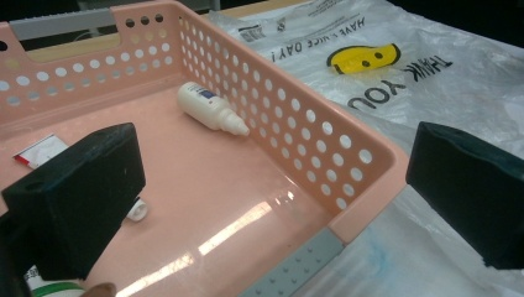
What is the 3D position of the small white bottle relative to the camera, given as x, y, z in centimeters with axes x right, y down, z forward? (-4.7, -3.7, 24.4)
